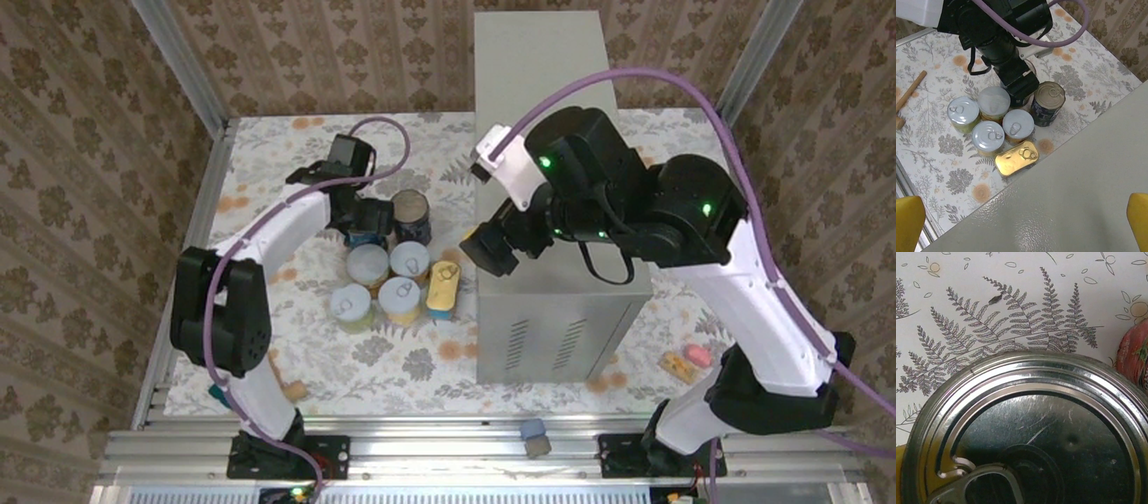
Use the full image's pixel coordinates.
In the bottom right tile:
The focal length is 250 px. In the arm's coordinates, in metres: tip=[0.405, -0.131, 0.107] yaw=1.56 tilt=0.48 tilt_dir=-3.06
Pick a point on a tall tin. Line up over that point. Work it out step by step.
Tall tin: pixel (1044, 439)
Spot straight below the gripper: (1038, 453)
Gap right in the image ≈ 0.003 m
Gap up in the image ≈ 0.011 m
Image right, in the arm's axes = (cos(yaw), sin(yaw)) = (cos(1.56), sin(1.56)) = (0.011, 1.000)
Image up, in the arm's axes = (-sin(yaw), cos(yaw)) = (-1.000, 0.011)
Move = gap right * image right + gap up * image up = 0.003 * (0.011, 1.000) + 0.011 * (-1.000, 0.011) = (-0.011, 0.003) m
Goal = tip + move = (0.405, -0.131) + (-0.011, 0.003) = (0.394, -0.128) m
Distance to move = sqrt((-0.011)^2 + 0.003^2) = 0.011 m
Lined up before moving (within 0.02 m)? 0.011 < 0.02, so yes
